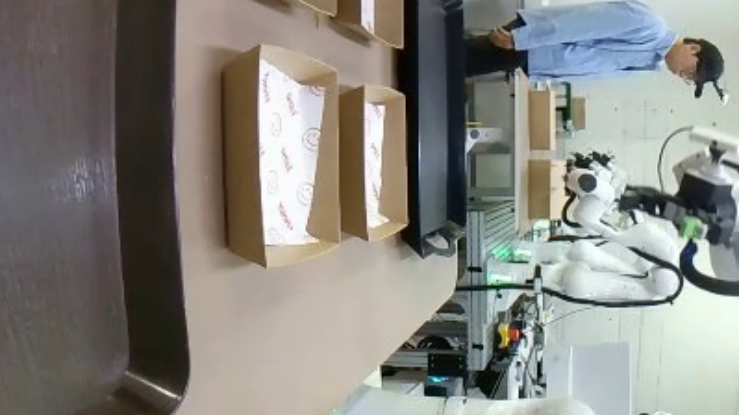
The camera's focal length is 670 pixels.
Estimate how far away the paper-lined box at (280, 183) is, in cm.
48.5
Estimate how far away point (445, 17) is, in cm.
92.4
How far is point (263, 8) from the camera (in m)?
0.460
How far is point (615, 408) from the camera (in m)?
2.709
